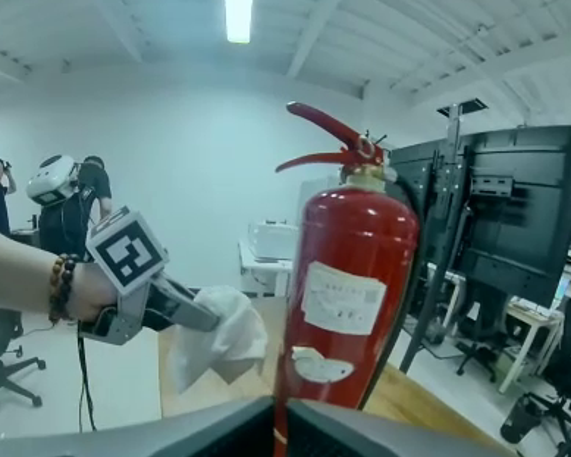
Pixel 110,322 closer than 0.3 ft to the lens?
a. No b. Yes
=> a.
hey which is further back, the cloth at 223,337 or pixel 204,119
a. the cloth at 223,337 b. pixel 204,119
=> b.
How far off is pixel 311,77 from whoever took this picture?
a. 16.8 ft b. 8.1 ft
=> b.
